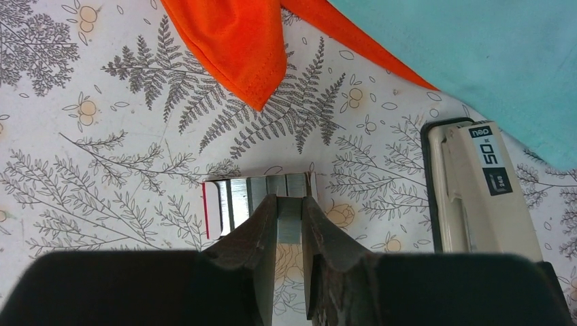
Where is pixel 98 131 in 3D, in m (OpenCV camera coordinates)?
(-0.128, -0.023, 0.193)

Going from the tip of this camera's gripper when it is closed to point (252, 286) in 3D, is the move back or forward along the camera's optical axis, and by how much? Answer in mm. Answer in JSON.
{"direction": "back", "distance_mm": 92}

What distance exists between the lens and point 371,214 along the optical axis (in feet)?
0.671

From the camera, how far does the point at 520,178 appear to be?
0.207m

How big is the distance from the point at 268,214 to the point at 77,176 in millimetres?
157

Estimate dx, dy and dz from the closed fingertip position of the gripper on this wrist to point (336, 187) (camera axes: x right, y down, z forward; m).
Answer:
(0.032, -0.004, 0.053)

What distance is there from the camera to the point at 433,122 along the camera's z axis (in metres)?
0.201

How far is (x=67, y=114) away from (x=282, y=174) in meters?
0.147

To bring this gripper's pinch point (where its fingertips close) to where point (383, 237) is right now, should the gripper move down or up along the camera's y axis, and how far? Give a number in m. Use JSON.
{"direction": "down", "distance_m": 0.032}

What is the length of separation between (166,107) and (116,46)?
5.0 centimetres

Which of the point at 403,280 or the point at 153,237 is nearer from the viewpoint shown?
the point at 403,280

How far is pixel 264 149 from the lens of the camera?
0.198m

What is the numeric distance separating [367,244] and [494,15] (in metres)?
0.156

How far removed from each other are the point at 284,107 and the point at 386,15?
0.084 metres

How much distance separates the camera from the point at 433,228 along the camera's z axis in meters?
0.206

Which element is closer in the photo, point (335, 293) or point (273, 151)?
point (335, 293)

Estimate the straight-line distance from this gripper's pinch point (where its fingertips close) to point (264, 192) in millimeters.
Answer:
45

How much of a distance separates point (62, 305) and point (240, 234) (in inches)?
2.50

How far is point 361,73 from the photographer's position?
0.197 metres

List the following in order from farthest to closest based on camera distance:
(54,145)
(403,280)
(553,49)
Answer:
(54,145) > (553,49) > (403,280)

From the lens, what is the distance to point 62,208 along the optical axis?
195 mm

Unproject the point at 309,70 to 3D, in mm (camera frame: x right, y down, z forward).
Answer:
(12, -64, 196)

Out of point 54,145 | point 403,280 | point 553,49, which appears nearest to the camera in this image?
point 403,280

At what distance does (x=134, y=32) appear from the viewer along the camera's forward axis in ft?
0.621

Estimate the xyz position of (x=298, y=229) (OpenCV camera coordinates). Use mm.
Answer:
(4, 34, 156)

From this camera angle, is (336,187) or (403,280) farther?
(336,187)

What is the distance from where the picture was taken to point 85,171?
19.4 cm
